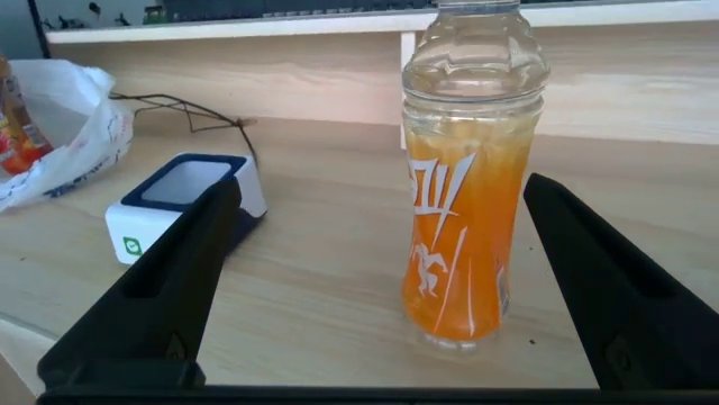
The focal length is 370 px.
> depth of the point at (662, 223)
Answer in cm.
The point at (662, 223) lies at roughly 34.1 cm from the camera.
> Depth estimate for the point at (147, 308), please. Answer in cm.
The camera sees the point at (147, 308) at a depth of 7.1 cm.
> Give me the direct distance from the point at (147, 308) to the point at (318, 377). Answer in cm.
A straight line from the point at (147, 308) to the point at (318, 377) would be 18.7 cm long.
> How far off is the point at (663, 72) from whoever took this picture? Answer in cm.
The estimated depth of the point at (663, 72) from the camera is 44.6 cm.
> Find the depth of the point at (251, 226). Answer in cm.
The point at (251, 226) is at a depth of 37.2 cm.
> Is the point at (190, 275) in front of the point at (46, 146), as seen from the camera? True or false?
True
